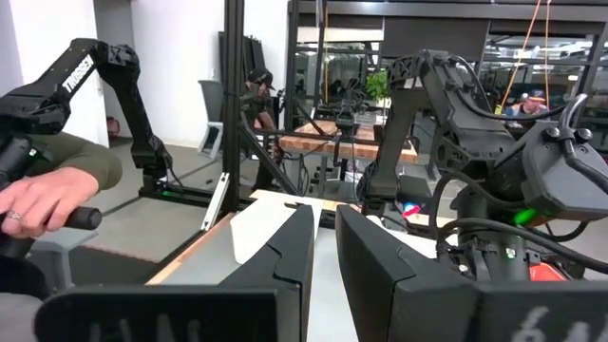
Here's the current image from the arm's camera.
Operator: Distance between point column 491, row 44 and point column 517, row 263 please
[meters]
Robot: 4.71 m
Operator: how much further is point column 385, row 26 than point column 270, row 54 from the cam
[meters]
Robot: 0.57 m
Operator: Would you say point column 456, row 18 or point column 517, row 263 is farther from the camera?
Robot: point column 456, row 18
